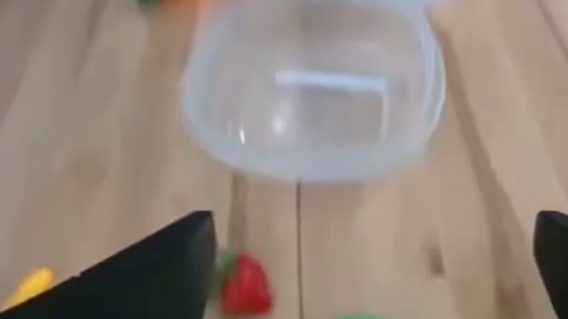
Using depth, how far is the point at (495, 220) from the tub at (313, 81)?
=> 0.170 meters
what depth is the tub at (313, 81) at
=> 0.384 meters
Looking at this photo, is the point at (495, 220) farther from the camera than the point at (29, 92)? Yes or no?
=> no
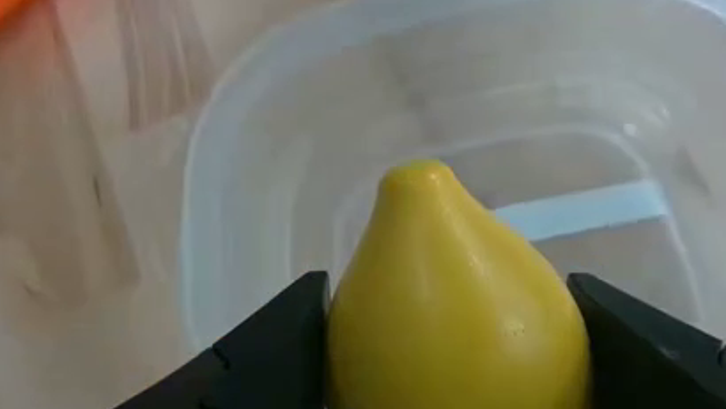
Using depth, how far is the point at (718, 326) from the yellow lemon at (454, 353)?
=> 0.128 meters
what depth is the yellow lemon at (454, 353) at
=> 0.078 meters
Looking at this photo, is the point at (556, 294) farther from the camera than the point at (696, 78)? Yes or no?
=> no
